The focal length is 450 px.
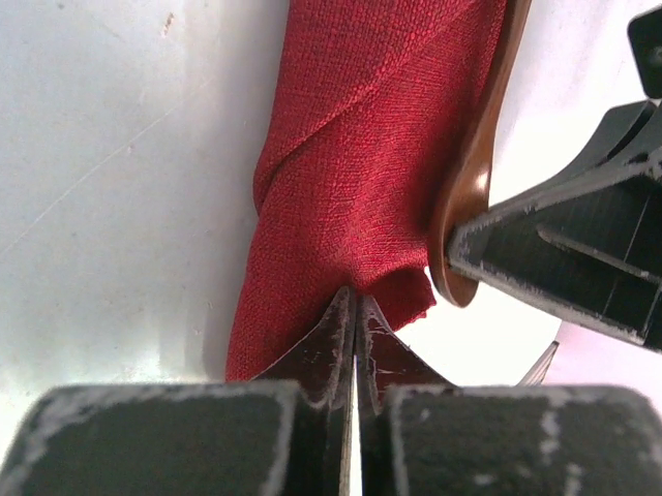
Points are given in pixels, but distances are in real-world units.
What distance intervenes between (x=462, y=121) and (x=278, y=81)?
0.240 ft

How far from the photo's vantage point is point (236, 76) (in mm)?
98

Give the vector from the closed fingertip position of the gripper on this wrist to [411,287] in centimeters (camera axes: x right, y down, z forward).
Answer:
(2.3, -0.3, 2.5)

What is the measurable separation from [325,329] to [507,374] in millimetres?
447

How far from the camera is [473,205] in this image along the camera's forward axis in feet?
0.517

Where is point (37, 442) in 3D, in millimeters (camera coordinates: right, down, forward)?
(-21, 14, 33)

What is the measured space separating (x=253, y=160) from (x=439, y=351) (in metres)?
0.206

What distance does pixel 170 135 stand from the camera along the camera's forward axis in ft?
0.303

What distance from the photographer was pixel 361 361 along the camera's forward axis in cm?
9.1

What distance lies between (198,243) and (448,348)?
22.1 cm

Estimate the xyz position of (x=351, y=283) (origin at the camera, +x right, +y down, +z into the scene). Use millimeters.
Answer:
(7, 11, 140)

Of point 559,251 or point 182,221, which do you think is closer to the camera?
point 182,221

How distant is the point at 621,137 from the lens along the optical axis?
0.581 ft

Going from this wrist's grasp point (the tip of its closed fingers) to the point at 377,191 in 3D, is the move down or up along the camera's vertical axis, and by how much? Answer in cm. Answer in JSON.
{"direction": "up", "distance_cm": 3.5}

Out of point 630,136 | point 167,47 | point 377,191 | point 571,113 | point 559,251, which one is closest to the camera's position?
point 167,47

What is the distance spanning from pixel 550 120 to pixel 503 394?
279mm

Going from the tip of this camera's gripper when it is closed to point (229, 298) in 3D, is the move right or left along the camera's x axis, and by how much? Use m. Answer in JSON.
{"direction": "left", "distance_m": 0.036}

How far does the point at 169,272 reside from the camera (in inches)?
4.14

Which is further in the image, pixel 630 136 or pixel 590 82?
pixel 590 82

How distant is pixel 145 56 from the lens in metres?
0.083

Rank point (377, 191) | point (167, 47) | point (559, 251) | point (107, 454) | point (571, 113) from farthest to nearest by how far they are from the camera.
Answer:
point (571, 113)
point (559, 251)
point (377, 191)
point (167, 47)
point (107, 454)

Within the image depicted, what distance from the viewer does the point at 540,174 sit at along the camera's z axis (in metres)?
0.291

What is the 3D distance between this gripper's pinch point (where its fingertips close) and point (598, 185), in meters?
0.097

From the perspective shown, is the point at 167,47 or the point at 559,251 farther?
the point at 559,251

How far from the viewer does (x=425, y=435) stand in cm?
3.1

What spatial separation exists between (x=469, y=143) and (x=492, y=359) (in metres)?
0.306

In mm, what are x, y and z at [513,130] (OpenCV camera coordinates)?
(96, -62, 227)
